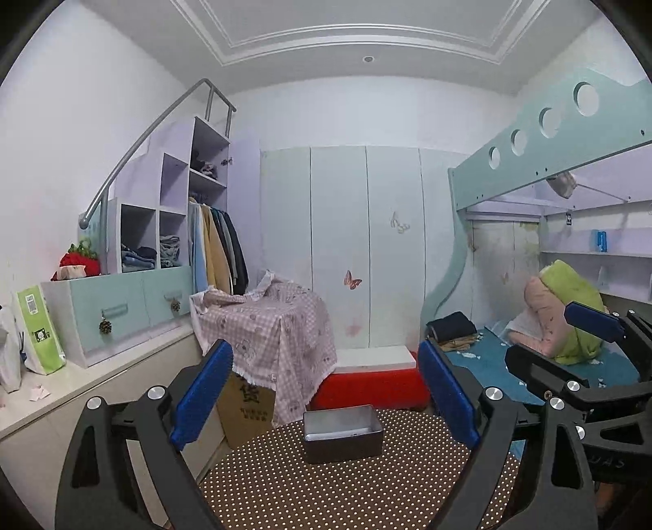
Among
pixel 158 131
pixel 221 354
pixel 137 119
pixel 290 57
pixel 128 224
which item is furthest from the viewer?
pixel 290 57

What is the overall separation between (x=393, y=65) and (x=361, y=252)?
1.69 m

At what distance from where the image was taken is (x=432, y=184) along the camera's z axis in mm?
1666

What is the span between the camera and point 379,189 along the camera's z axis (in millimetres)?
1705

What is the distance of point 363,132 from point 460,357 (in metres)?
1.72

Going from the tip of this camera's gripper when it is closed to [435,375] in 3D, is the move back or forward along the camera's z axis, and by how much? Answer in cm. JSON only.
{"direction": "back", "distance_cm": 3.9}

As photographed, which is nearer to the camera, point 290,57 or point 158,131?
point 158,131

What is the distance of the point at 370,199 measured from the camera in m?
1.72

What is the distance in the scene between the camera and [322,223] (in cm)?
175.2

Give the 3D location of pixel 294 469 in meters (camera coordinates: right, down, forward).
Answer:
(-0.060, 0.361, 0.361)

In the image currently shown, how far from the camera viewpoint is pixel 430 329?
1562 mm

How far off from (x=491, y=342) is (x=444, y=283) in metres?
0.56

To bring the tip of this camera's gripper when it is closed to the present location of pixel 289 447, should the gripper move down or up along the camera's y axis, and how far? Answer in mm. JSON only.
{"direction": "down", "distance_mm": 321}

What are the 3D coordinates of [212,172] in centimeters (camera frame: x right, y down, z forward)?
(-80.7, -70.7, 154.5)

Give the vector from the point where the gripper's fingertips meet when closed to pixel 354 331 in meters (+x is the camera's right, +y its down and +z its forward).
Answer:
(0.199, 0.388, 1.661)

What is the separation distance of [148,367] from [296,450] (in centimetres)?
67.8

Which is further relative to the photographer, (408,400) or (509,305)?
(509,305)

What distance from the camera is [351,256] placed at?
1755 millimetres

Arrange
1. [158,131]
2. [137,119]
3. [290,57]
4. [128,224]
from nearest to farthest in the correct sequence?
1. [128,224]
2. [137,119]
3. [158,131]
4. [290,57]

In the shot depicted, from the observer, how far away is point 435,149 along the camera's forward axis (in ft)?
5.40

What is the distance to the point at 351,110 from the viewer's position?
5.546 feet

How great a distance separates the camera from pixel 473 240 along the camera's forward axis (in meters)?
1.66

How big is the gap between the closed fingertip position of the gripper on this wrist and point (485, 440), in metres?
0.09

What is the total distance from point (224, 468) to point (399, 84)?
8.175ft

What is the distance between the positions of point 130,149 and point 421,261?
6.140 feet

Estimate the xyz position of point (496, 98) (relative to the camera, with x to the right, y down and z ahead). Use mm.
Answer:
(1617, -1670, 1549)
